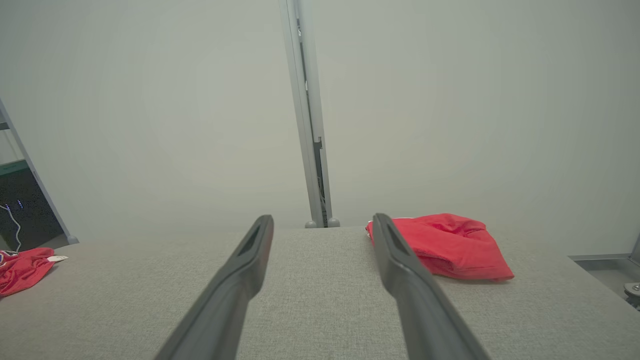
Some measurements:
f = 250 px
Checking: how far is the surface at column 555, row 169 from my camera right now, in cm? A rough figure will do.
66 cm
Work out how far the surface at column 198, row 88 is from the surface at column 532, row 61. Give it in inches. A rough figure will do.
34 in
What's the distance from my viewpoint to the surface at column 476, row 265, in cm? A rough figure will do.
29 cm
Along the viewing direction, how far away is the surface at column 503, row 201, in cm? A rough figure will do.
71 cm
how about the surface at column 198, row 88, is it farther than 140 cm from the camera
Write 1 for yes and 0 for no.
0
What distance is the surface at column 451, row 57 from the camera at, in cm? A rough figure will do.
59 cm
